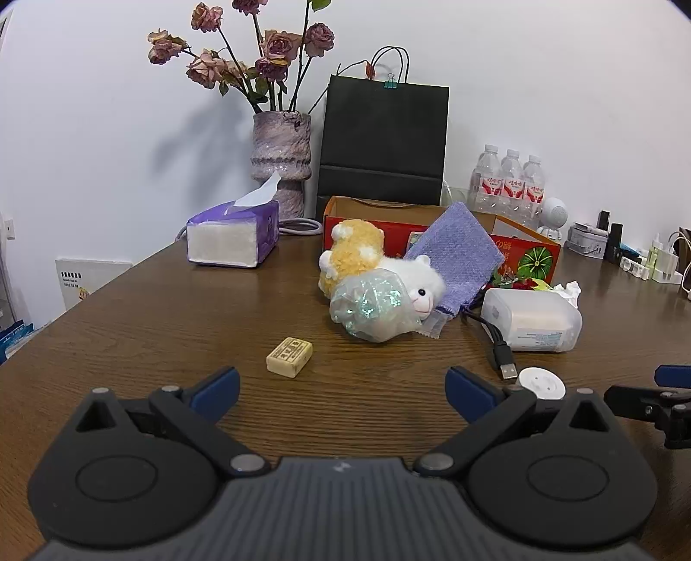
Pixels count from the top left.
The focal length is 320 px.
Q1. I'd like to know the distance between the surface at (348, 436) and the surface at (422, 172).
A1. 57.7 cm

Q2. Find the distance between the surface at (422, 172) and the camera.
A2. 61.9 cm

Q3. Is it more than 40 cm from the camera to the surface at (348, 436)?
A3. no

